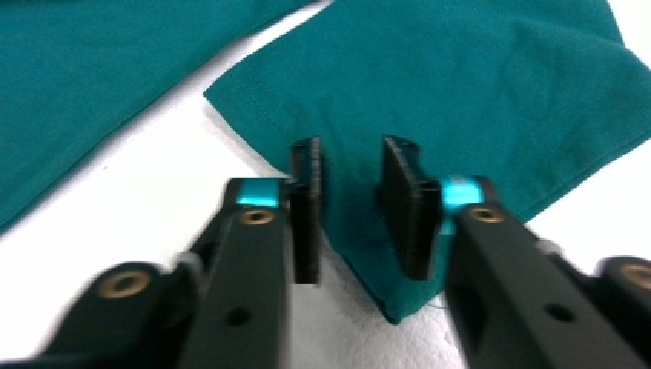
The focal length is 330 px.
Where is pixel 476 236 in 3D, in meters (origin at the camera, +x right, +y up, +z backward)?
(0.029, -0.010, -0.063)

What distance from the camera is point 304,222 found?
3.02 inches

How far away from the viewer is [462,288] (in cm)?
6.5

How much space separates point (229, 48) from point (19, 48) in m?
0.077

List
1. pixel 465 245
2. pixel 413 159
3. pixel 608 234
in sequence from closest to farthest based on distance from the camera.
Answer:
pixel 465 245
pixel 413 159
pixel 608 234

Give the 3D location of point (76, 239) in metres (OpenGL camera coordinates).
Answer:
(-0.077, -0.017, -0.102)

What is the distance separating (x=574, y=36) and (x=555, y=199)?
0.067 metres

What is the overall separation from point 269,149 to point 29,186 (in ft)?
0.248

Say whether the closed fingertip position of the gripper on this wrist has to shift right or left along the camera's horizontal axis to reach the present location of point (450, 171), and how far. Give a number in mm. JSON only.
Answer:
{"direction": "right", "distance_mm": 34}

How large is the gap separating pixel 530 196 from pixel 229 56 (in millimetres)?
121

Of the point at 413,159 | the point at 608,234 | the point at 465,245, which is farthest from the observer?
the point at 608,234

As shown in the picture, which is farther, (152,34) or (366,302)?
(152,34)

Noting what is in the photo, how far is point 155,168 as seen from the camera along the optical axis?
112mm

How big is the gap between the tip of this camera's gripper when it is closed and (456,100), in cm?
5.5

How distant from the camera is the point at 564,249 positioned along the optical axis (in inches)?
4.32

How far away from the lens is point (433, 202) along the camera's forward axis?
74 mm

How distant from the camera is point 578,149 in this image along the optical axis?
107 mm

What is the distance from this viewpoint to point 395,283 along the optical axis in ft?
0.327

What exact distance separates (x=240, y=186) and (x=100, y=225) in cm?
5.8

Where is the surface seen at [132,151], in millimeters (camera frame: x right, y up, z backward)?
(-66, 11, -114)

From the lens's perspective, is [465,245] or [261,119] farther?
[261,119]

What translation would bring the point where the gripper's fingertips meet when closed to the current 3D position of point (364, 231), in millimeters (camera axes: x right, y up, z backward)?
(3, -8, 11)

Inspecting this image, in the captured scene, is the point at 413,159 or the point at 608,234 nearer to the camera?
the point at 413,159

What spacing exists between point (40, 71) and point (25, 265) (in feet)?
0.233

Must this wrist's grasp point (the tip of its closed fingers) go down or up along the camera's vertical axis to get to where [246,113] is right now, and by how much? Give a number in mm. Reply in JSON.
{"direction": "up", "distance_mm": 32}

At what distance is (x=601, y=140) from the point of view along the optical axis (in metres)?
0.104

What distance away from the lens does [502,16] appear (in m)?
0.136
